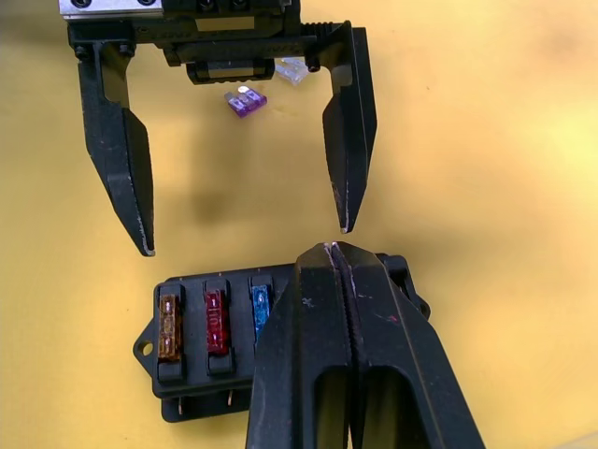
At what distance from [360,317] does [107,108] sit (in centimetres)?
10.6

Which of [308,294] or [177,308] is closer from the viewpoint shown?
[308,294]

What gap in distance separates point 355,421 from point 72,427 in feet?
0.363

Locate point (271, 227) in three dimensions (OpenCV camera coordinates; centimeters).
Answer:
(-1.2, 0.2, 16.1)

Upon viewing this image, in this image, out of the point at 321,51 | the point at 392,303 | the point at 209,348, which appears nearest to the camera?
the point at 392,303

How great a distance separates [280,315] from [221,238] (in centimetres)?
9.5

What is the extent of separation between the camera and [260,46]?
13.9cm

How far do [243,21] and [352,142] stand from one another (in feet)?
0.184

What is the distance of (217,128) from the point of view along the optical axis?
185 millimetres

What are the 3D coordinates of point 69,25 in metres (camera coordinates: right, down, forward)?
(-0.074, -0.063, 0.116)

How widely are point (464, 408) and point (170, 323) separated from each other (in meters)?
0.086

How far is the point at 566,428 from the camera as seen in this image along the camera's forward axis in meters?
0.131

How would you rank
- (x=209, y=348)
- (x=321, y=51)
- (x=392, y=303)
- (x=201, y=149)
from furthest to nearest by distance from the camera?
(x=201, y=149), (x=321, y=51), (x=209, y=348), (x=392, y=303)

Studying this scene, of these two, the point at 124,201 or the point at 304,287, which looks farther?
the point at 124,201

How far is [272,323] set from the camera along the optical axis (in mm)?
67

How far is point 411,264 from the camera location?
6.19 inches

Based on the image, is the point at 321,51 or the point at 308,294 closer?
the point at 308,294

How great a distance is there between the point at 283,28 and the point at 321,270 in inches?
3.95

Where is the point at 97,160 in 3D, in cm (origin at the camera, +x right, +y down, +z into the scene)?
(-6.5, -2.0, 11.8)

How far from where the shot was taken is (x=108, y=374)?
5.16 inches

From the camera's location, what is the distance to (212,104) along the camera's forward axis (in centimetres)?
19.2

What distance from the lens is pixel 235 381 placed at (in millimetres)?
111

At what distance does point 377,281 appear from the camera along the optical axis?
73 millimetres
